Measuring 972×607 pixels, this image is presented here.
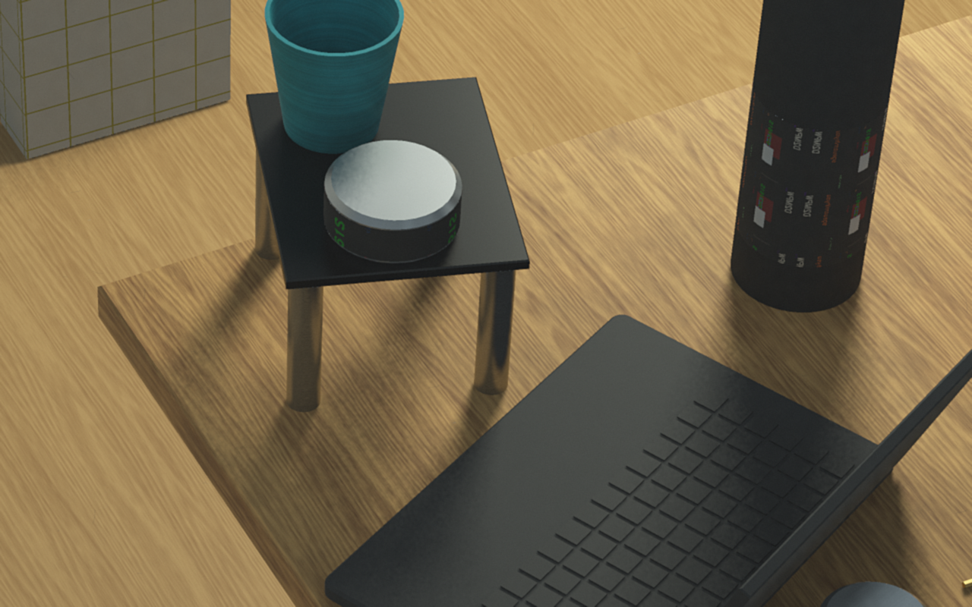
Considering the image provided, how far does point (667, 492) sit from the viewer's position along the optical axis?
7.310 ft

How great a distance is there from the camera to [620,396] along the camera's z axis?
2.29m

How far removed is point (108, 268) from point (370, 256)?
137.7 cm

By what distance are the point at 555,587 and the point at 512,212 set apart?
24.8 cm

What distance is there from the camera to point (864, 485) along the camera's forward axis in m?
2.06

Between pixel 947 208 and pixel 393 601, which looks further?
pixel 947 208

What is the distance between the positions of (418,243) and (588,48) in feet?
5.49

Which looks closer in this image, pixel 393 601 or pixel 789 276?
pixel 393 601

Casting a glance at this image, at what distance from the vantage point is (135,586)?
3.23 metres

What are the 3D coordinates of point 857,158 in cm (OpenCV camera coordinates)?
(23.7, -9.2, 230.0)

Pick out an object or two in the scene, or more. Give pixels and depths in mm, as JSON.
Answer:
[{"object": "laptop", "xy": [632, 489], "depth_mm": 2228}]

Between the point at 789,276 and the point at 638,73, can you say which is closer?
the point at 789,276

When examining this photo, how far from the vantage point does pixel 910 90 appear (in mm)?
2562

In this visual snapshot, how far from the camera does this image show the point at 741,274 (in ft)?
7.83

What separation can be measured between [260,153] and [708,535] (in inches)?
14.78

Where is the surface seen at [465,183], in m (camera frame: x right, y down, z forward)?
(-0.013, -0.076, 2.275)

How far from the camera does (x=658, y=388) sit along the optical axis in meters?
2.30

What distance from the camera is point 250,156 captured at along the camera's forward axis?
368.9 centimetres
